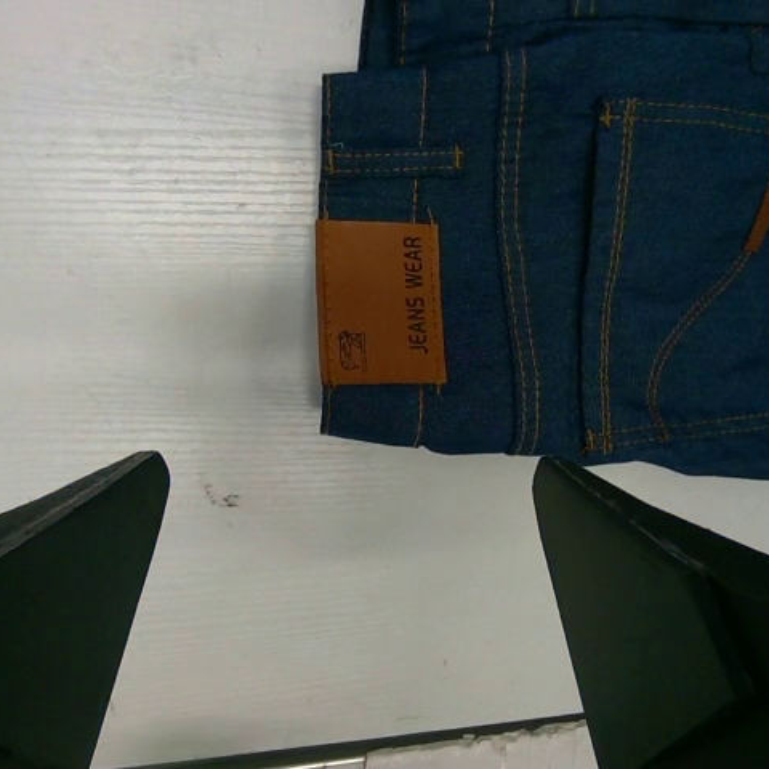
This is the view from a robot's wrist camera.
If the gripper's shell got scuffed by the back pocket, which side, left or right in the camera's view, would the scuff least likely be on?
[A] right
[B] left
B
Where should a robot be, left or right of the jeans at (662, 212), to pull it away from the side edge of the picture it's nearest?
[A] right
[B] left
B
